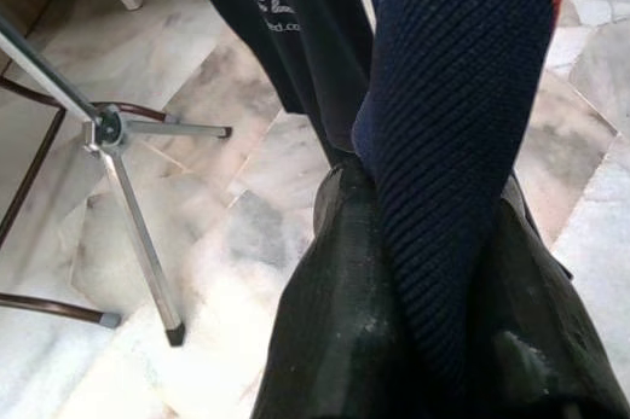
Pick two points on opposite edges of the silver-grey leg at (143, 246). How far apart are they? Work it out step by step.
Actual size ≈ 33.3 cm
Edges: (109, 154), (180, 345)
Apparent size = √((180 − 109)² + (345 − 154)²) = 204 px
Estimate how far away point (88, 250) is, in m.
0.943
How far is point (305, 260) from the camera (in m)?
0.066
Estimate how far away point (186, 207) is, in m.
0.963
